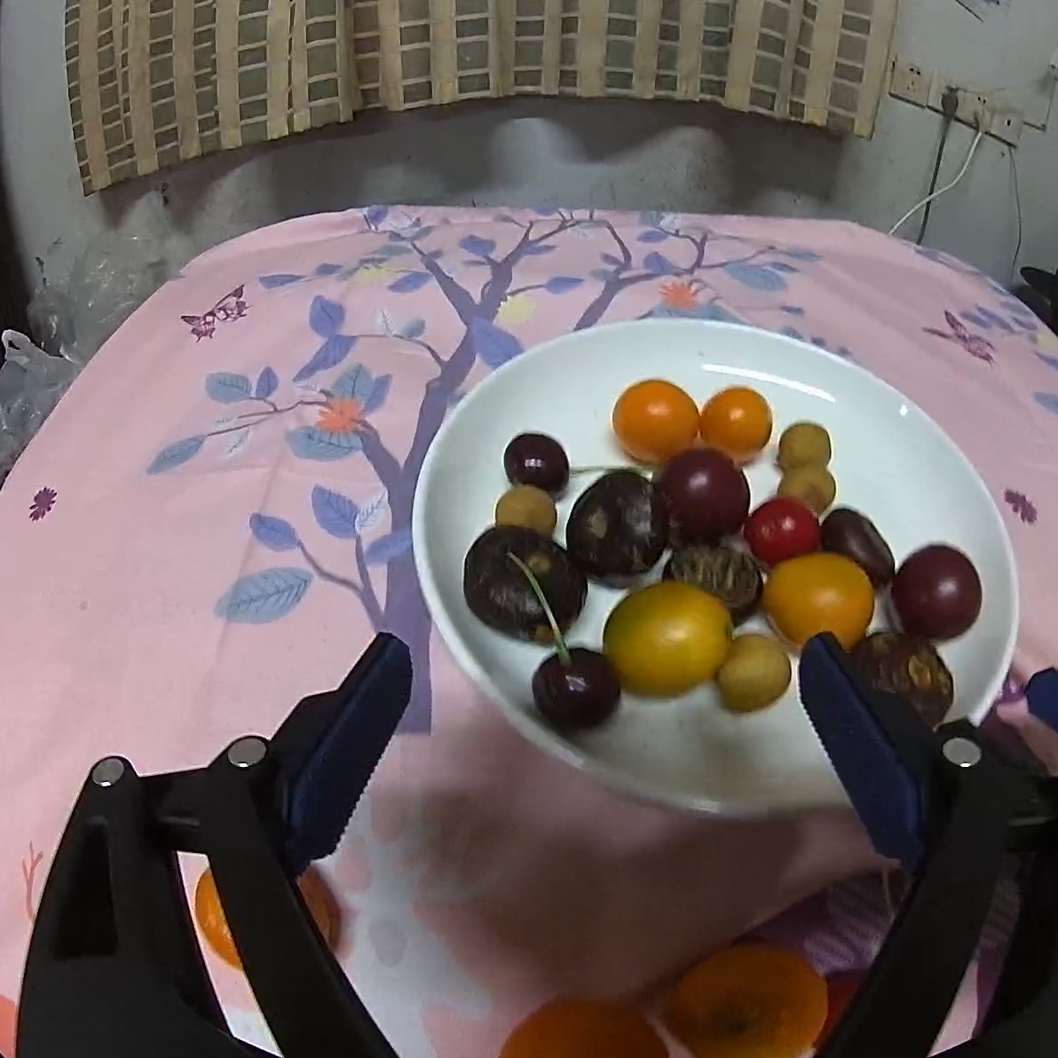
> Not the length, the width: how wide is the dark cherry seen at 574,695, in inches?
1.0 in
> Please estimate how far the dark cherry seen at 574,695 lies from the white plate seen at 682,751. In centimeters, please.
4.5 cm
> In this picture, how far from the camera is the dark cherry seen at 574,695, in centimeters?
14.9 cm
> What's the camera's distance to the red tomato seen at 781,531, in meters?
0.198 m
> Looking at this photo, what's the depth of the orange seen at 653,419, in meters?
0.236 m
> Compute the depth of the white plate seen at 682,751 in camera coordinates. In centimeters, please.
16.2 cm
